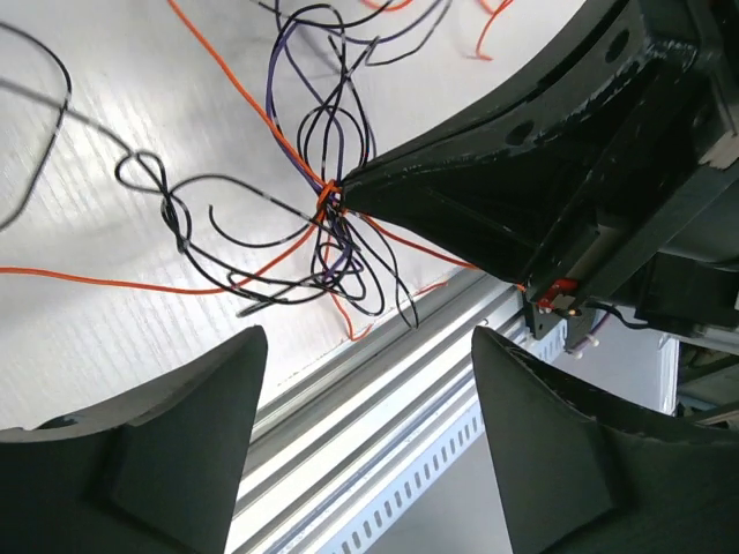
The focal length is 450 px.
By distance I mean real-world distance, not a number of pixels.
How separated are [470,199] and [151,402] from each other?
12.3 cm

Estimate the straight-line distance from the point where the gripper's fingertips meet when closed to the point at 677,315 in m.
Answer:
0.106

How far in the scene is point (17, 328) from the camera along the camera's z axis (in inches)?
7.01

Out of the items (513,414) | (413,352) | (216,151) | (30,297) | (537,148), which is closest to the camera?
(513,414)

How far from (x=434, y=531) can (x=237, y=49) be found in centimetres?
40.1

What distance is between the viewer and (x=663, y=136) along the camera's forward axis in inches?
4.46

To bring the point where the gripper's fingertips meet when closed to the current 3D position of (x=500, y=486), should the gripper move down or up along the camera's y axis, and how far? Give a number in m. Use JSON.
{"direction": "down", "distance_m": 0.037}

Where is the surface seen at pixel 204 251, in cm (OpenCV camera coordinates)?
(-8.2, -1.6, 22.1)

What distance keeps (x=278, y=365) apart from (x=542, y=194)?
0.175 m

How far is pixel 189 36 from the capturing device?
19.9 centimetres

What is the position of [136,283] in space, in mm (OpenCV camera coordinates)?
(-106, 0, 204)

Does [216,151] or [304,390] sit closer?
[216,151]

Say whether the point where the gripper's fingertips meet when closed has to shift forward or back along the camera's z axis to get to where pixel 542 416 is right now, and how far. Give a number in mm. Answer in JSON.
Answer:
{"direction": "back", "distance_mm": 60}

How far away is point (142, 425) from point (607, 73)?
0.132 metres

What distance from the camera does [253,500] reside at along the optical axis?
26.7cm

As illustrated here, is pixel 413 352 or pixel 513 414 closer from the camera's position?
pixel 513 414

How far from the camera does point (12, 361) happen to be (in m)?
0.179

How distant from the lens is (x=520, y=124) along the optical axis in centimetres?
14.1

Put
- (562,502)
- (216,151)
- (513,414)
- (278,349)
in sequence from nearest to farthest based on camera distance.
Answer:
(562,502)
(513,414)
(216,151)
(278,349)

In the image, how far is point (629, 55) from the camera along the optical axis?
110 millimetres

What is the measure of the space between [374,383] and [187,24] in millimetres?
234

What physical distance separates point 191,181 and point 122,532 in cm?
17.2

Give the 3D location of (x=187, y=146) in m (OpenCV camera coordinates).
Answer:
(-0.085, -0.063, 0.207)

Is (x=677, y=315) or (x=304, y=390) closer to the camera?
(x=677, y=315)

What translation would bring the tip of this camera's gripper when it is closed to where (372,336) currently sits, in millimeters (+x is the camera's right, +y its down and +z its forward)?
(2, 18, 158)

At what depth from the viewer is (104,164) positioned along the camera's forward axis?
0.613 feet

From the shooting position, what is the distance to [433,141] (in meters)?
0.169
